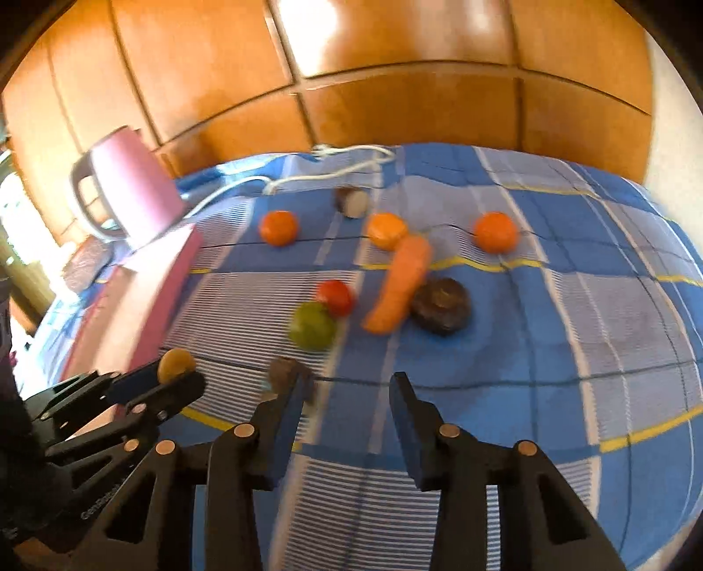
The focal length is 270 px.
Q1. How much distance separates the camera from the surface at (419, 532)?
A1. Approximately 0.095 m.

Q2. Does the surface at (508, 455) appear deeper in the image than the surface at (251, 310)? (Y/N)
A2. N.

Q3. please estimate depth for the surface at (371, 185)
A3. Approximately 0.329 m.

